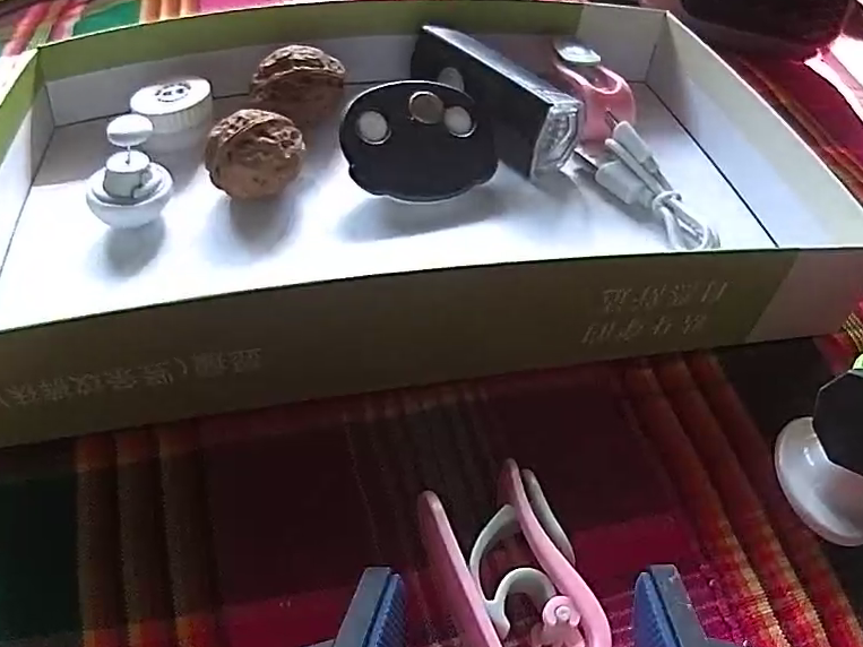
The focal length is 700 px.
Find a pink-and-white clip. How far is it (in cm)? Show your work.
Pixel: (572, 621)
Edges: (456, 622), (573, 569)
Apparent size = sqrt((573 - 456)^2 + (622 - 569)^2) = 128 px
Physical size ≈ 2.5 cm
Depth = focal length * physical size / apparent size = 700 * 2.5 / 128 = 13.7 cm
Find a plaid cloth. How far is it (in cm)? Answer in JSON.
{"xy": [101, 621], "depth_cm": 11.5}
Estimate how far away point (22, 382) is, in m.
0.114
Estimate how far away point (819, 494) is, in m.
0.143
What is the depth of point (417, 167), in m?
0.190
